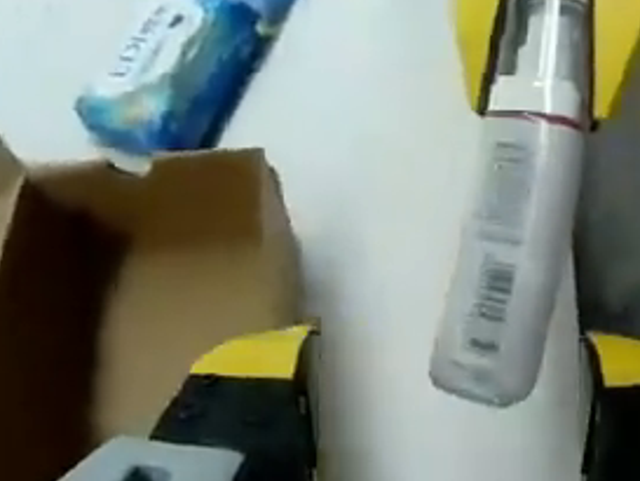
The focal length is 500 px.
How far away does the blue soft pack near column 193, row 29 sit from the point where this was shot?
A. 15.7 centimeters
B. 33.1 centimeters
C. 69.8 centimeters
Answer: B
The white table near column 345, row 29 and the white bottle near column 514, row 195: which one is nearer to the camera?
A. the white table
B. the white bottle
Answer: B
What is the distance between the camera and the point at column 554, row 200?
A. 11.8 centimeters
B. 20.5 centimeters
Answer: A
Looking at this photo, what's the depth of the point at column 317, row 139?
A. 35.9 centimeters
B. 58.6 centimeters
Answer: A
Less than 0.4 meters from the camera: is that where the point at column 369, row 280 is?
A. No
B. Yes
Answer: B
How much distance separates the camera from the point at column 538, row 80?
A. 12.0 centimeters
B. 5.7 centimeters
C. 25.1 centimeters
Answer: A
